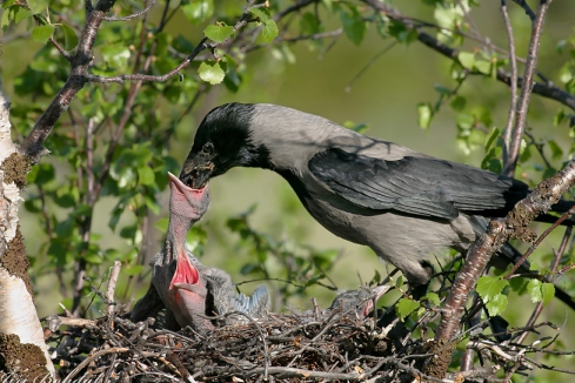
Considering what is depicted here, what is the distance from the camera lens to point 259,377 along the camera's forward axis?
6258mm

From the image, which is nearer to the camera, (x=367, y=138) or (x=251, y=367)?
(x=251, y=367)

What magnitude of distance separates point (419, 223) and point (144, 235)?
246 cm

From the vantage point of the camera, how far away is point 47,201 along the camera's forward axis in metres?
11.7

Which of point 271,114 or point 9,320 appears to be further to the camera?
point 271,114

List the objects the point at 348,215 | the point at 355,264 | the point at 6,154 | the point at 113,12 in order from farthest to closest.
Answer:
the point at 355,264 > the point at 113,12 > the point at 348,215 > the point at 6,154

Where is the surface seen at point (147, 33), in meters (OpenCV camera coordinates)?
(-0.90, -1.02, 9.97)

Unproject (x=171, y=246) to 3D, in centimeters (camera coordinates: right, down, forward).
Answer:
(-66, 31, 872)

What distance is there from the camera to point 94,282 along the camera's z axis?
366 inches

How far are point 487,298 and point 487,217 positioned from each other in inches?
130

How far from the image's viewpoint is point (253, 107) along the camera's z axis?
954 cm

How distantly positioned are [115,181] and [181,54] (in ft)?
3.07

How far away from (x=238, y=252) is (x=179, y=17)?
4.78 meters

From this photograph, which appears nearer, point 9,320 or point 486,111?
point 9,320

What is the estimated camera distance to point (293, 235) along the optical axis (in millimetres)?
13763

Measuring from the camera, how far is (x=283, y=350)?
700 cm

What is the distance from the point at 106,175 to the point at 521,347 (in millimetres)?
3995

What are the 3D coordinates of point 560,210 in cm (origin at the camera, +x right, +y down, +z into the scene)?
(139, 10, 787)

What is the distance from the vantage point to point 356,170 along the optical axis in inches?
346

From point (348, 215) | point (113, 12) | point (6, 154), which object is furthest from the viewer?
point (113, 12)

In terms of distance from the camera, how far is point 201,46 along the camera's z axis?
21.3ft

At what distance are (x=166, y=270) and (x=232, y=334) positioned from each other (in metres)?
1.26

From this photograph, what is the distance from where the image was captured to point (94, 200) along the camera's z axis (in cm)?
1014
